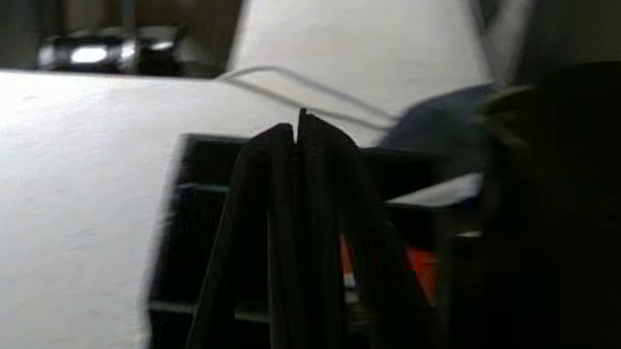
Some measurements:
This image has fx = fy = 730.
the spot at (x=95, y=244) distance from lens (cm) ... 50.0
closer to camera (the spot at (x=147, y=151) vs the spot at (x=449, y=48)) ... spot at (x=147, y=151)
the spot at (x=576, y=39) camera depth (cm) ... 53.4
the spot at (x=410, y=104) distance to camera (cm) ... 62.8
